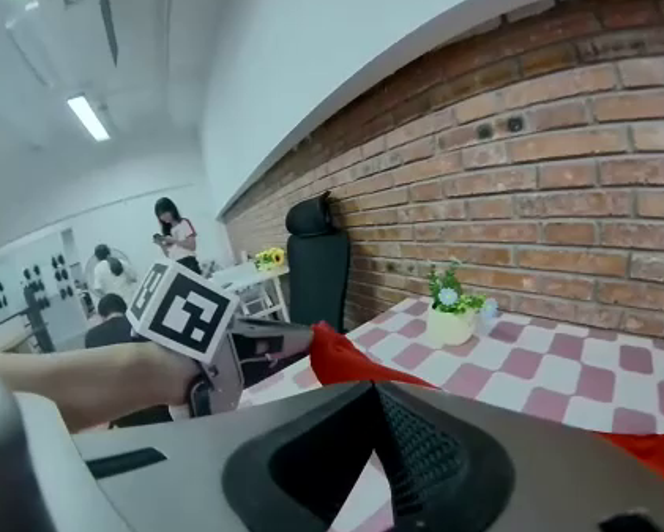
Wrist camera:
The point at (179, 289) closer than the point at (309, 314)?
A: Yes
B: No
A
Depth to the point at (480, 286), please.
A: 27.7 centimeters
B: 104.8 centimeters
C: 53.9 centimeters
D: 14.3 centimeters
C
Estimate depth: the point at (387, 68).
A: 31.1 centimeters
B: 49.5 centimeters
B
